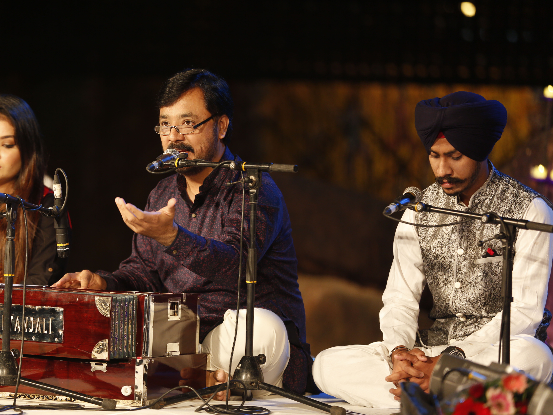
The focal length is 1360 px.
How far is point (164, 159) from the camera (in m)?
5.664
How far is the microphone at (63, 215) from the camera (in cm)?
592.6
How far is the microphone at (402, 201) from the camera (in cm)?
533.6
